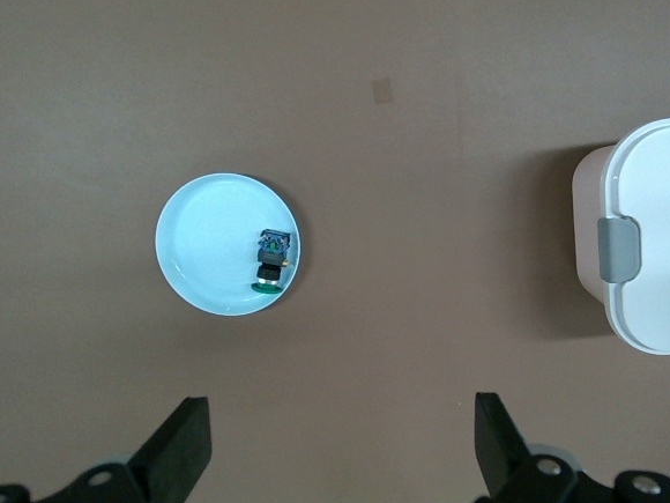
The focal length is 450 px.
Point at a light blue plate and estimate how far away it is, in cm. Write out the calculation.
Location: (211, 222)
Edges: (228, 174), (228, 315)
Size in pixels = 315 - 174 = 141 px
Real size ≈ 18.3 cm
Depth = focal length · real size / size in pixels = 450 · 18.3 / 141 = 58.4 cm
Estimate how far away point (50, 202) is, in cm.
57.7
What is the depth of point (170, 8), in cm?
54.2
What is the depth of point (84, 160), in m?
0.57
